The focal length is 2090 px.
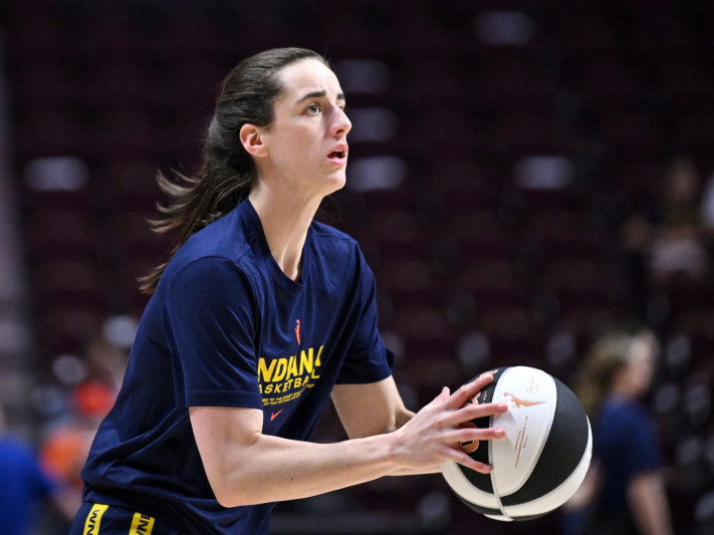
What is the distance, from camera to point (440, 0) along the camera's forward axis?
23.2m

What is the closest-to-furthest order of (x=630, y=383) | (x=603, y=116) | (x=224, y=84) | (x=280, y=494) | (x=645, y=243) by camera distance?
(x=280, y=494), (x=224, y=84), (x=630, y=383), (x=645, y=243), (x=603, y=116)

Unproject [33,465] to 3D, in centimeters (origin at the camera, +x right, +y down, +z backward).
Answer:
(-189, 116, -1223)

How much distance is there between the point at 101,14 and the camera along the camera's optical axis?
22.0 metres

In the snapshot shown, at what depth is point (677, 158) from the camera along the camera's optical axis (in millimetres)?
19522

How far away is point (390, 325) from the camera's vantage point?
17.0 metres

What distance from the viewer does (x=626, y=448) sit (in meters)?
11.0

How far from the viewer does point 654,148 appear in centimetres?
2044

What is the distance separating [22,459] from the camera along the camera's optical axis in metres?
12.1

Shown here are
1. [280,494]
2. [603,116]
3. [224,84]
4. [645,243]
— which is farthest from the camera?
[603,116]

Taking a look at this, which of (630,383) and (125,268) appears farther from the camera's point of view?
(125,268)

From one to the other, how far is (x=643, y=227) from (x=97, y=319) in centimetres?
470

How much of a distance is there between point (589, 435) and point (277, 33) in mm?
16767

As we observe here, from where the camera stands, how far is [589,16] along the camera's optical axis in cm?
2278

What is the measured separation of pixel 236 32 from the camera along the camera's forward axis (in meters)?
22.0

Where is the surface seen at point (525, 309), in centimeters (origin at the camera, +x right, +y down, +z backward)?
(141, 35, -1749)

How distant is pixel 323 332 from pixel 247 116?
0.62 meters

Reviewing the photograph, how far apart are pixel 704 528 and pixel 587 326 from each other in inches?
117

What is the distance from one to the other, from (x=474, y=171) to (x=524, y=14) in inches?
153

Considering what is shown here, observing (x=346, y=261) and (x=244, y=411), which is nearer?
(x=244, y=411)

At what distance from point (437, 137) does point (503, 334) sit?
398 cm

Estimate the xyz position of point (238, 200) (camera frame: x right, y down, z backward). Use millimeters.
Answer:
(-311, -177, -5487)

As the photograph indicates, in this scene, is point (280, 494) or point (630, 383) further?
point (630, 383)
